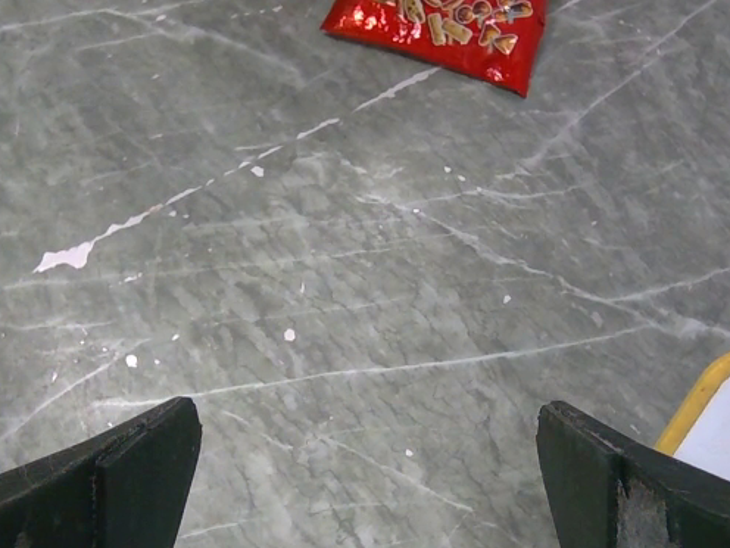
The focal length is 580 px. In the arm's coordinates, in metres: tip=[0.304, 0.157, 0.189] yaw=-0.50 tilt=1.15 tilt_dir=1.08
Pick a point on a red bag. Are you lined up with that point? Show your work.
Red bag: pixel (482, 34)
Spot straight below the gripper: (390, 455)
Gap right in the picture ~ 0.058 m
Gap up in the picture ~ 0.264 m
Picture right, in the arm's axes = (cos(yaw), sin(yaw)) = (cos(-0.50), sin(-0.50)) = (0.878, -0.479)
Picture up, in the arm's axes = (-sin(yaw), cos(yaw)) = (0.479, 0.878)
Move = gap right * picture right + gap up * picture up = 0.058 * (0.878, -0.479) + 0.264 * (0.479, 0.878) = (0.177, 0.204) m
Target = tip + move = (0.304, 0.157) + (0.177, 0.204) = (0.481, 0.361) m
Distance to move = sqrt(0.177**2 + 0.204**2) = 0.270 m
Lined up (within 0.02 m)? 0.270 >= 0.02, so no
